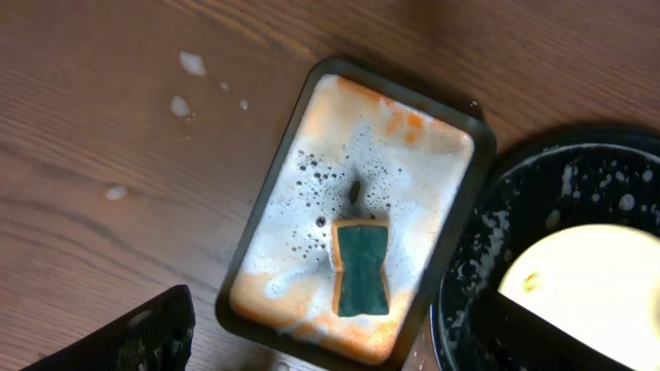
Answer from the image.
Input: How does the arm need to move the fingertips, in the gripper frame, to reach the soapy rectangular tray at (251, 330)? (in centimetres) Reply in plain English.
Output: It's 8.1 cm left, 20.5 cm down and 16.6 cm forward.
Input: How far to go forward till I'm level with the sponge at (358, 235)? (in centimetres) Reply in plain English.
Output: 19.7 cm or so.
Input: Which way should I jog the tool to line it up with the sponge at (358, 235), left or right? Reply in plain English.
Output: That's right.
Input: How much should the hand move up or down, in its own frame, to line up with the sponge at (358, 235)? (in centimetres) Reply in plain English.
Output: The TCP, moving up or down in the gripper's own frame to center on the sponge at (358, 235), needs to go 11.2 cm down.
